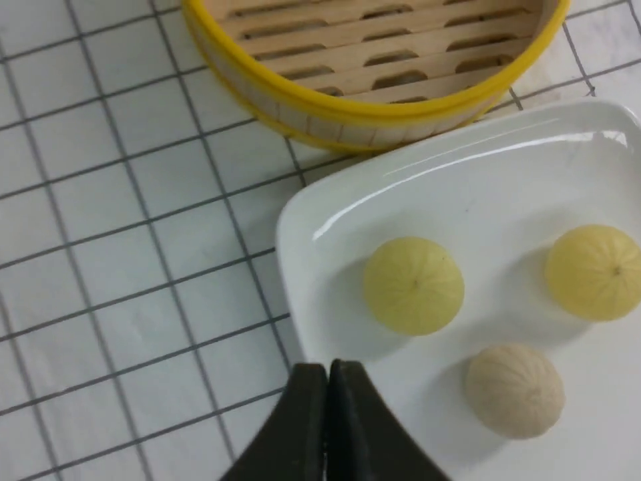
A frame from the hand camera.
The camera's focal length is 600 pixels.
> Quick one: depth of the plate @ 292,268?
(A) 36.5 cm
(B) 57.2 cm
A
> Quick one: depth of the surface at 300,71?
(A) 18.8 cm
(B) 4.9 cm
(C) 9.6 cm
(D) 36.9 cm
D
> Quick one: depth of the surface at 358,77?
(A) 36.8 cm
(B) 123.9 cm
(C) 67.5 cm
A
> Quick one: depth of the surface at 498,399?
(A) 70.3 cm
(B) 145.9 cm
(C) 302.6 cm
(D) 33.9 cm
D
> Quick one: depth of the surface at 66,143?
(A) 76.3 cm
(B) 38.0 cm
B
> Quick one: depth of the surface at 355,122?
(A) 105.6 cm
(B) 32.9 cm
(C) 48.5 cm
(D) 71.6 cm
B
